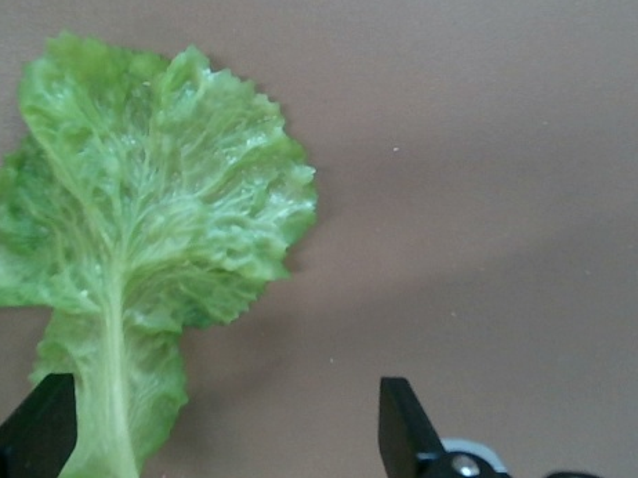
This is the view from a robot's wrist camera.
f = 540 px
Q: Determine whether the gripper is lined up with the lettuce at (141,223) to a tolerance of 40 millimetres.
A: no
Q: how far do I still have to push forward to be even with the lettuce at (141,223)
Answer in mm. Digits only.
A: 30
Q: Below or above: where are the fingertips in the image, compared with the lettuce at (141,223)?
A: below
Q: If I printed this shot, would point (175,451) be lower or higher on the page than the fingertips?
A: lower
